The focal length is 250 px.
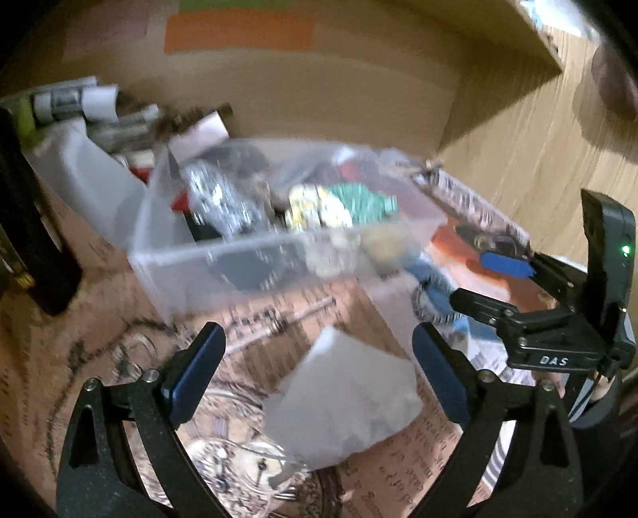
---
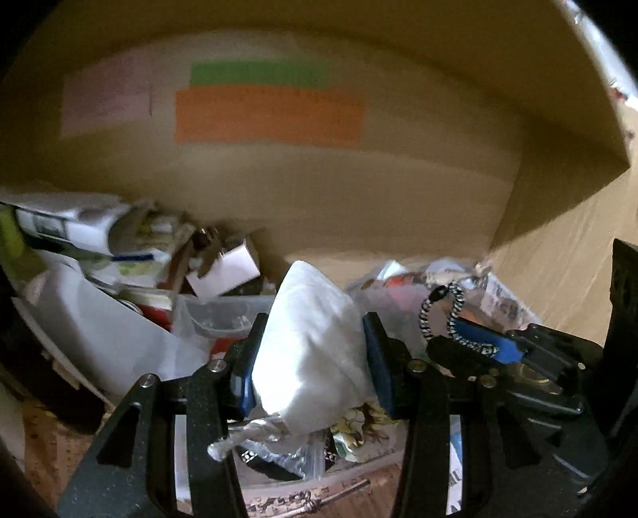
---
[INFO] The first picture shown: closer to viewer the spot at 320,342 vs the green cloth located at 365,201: the spot at 320,342
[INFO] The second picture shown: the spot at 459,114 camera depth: 0.245 m
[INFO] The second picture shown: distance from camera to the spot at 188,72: 0.166 m
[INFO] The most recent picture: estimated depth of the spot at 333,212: 0.301 m
